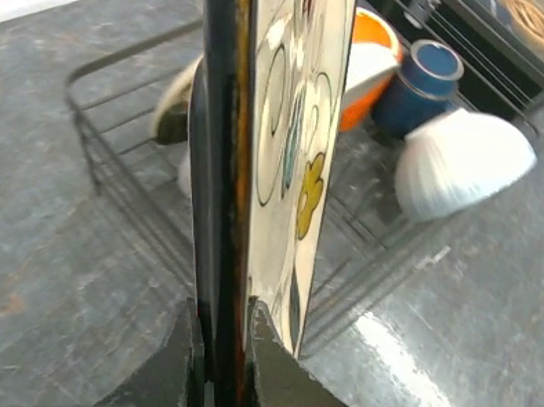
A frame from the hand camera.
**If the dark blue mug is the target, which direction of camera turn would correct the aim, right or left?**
Right.

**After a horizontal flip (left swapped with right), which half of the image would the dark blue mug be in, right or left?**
Left.

